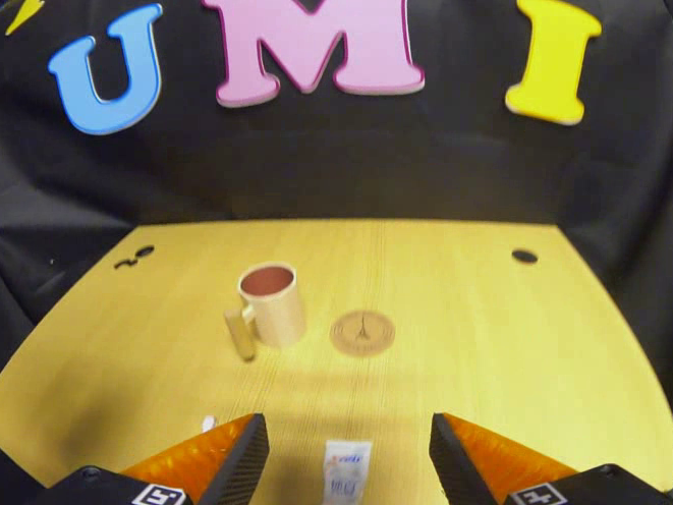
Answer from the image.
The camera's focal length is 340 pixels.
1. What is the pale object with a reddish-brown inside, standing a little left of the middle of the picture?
A mug
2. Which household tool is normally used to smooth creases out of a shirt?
An iron
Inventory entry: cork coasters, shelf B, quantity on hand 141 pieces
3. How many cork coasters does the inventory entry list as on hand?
The entry lists 141 pieces on hand.
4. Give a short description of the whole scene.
A light wooden table holds a mug, a short tan cylinder, a round coaster-like disc and a small white packet. Behind it hangs a dark sheet with big blue, pink and yellow letters U, M and I. Two gripper fingers with orange parts reach in from the bottom.
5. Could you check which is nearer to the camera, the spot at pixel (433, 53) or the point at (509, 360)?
Looks like the point at (509, 360).
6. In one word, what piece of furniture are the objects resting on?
Table
